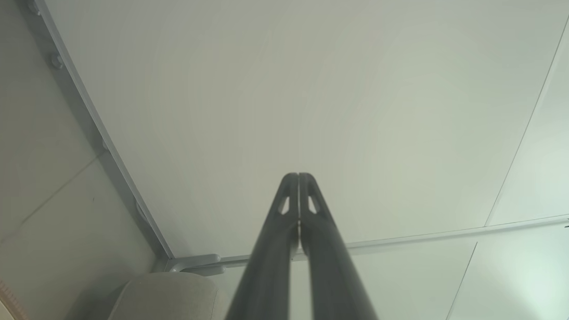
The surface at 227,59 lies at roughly 584 mm from the camera.
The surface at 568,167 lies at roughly 746 mm from the camera.
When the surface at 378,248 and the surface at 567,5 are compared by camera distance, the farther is the surface at 378,248.
